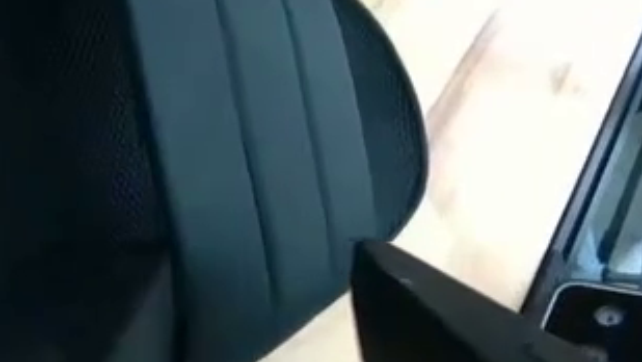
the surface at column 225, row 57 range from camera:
11cm
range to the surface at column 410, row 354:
9cm
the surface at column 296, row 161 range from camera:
12cm
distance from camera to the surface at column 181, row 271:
10cm
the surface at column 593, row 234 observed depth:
33cm
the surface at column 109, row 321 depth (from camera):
7cm
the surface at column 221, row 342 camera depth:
10cm
